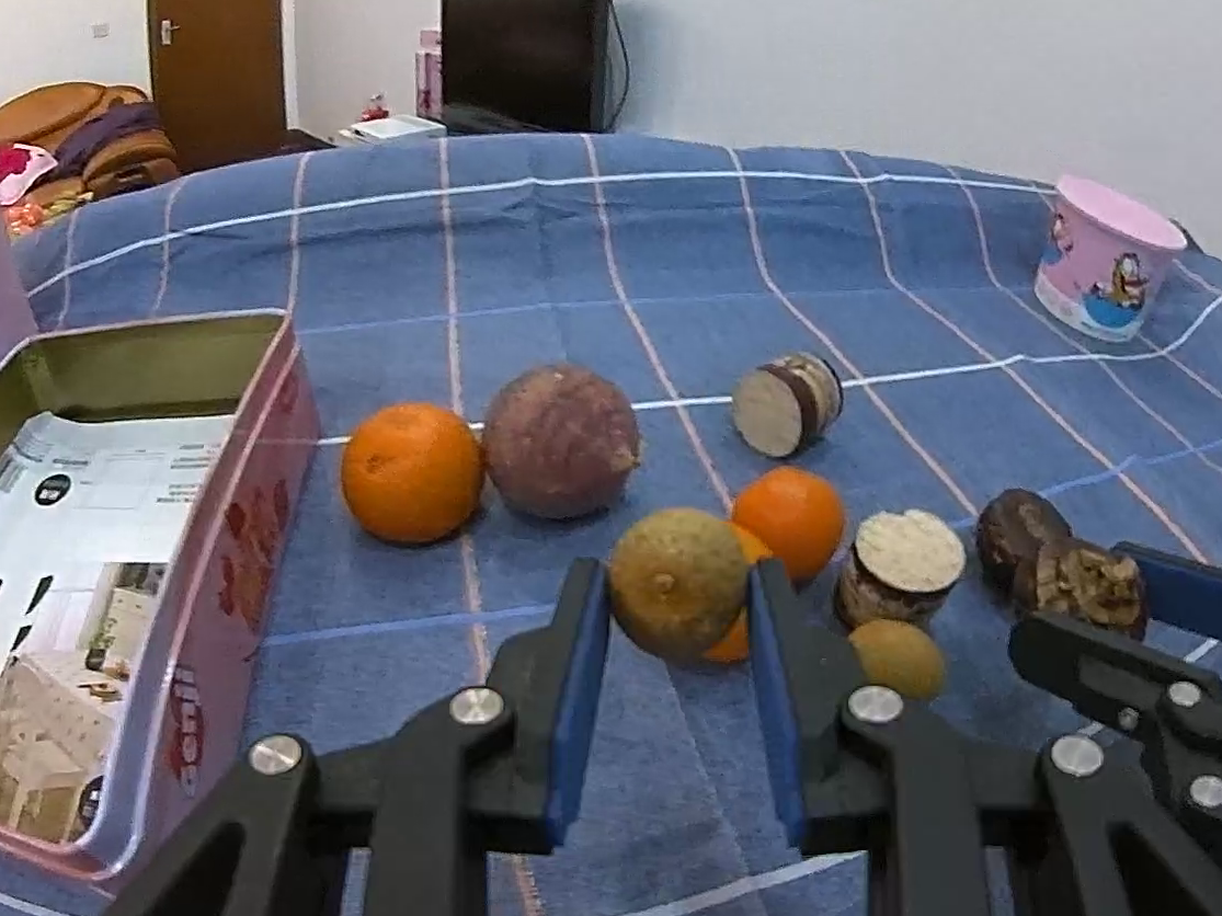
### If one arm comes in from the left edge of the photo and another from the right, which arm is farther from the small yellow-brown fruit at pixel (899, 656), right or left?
left

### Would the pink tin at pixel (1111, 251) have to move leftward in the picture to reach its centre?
yes

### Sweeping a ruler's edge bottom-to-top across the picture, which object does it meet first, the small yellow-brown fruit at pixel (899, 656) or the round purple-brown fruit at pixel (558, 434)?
the small yellow-brown fruit

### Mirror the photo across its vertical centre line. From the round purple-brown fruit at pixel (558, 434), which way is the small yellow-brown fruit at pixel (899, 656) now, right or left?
left

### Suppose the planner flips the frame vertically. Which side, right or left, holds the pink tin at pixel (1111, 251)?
right

